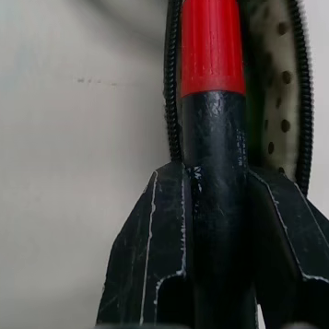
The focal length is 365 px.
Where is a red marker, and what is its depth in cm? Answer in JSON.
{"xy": [211, 62], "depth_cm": 9.9}
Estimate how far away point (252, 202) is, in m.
0.08
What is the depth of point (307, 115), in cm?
12.5
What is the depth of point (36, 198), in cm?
14.2
